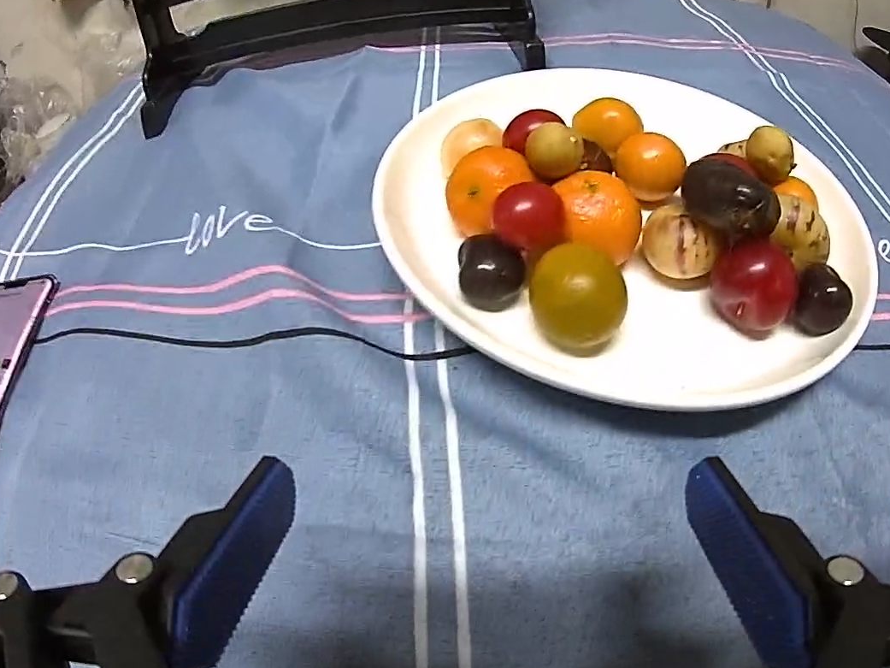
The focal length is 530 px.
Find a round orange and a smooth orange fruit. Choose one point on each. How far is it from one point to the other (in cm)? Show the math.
Round orange: at (599, 206), depth ~ 21.4 cm
Smooth orange fruit: at (651, 164), depth ~ 24.8 cm
Gap across the image ~ 4.7 cm
Depth gap = 24.8 - 21.4 = 3.4 cm
Straight-line distance = sqrt(gap across the image**2 + depth gap**2) = sqrt(4.7**2 + 3.4**2) = 5.8 cm
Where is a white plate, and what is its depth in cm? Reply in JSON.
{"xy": [675, 357], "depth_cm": 20.5}
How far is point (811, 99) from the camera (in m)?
0.364
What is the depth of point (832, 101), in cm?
36.6
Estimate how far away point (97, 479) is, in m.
0.167
